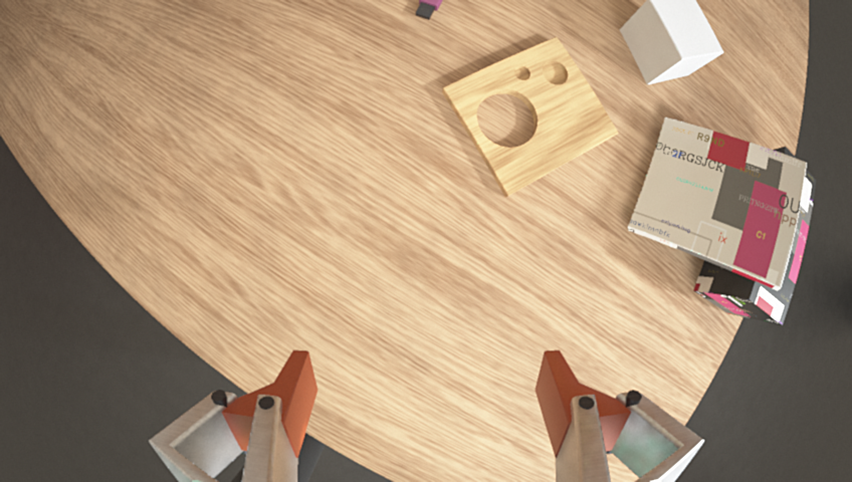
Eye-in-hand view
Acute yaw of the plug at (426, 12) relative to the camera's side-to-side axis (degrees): 68°
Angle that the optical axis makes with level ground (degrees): 89°
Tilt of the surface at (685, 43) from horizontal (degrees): 0°
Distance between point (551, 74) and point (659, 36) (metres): 0.10 metres
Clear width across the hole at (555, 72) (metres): 0.02 metres
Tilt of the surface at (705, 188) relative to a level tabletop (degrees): 39°
